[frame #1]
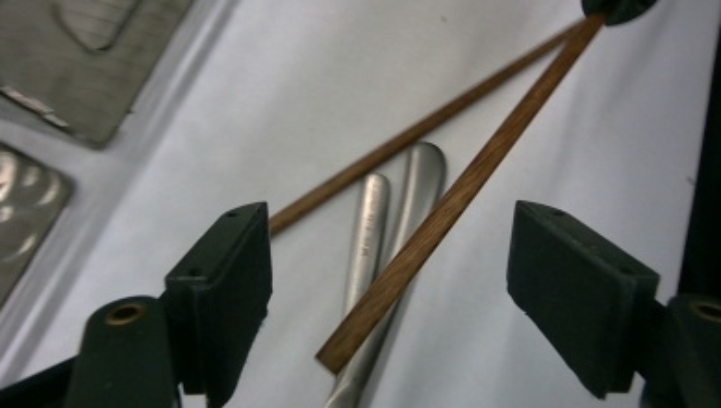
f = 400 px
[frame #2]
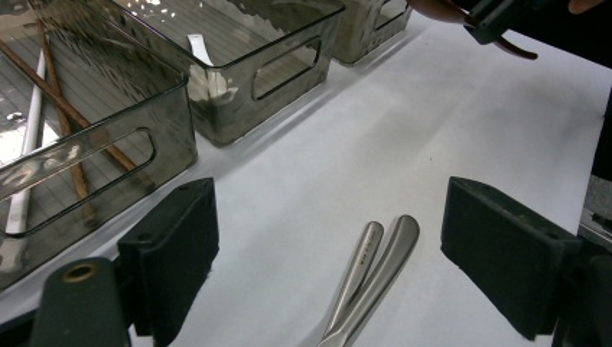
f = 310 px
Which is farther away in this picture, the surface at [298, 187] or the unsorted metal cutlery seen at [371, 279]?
the surface at [298, 187]
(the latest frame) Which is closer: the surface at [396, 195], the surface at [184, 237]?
the surface at [184, 237]
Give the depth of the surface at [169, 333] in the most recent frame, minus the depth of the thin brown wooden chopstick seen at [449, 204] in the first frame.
-1.4 in
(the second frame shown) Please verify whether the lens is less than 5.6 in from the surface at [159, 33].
no
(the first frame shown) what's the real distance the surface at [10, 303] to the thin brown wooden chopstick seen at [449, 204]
~7.8 in
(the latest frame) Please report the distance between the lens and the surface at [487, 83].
~15.0 in
